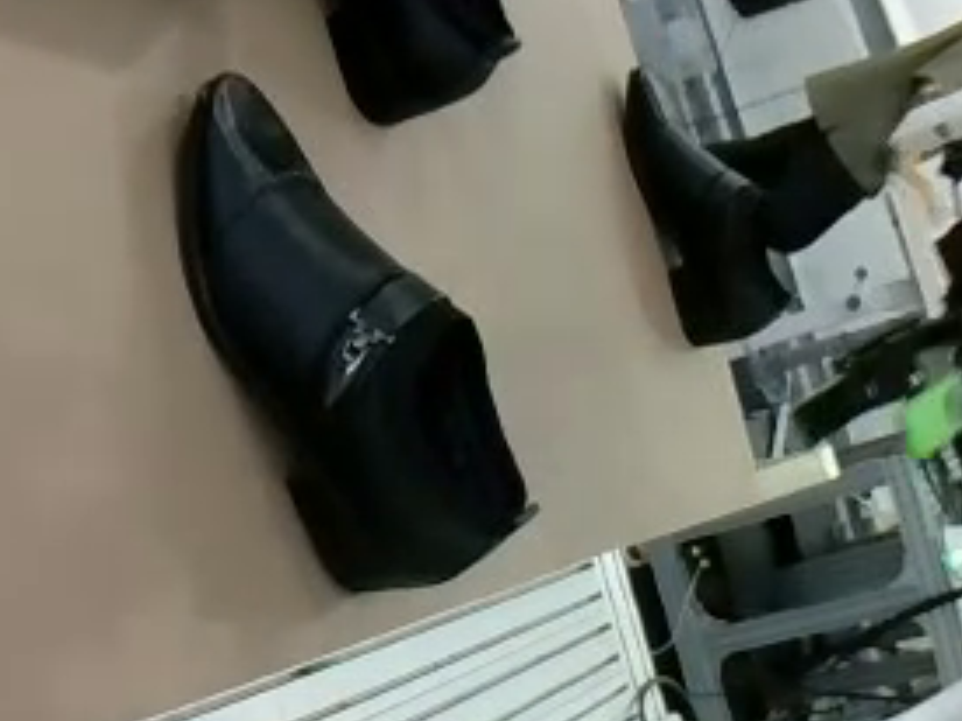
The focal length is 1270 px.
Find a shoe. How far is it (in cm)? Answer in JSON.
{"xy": [362, 365], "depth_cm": 57.2}
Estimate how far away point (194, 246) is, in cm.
59.1
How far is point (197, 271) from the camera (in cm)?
59.0
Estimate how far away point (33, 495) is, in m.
0.482
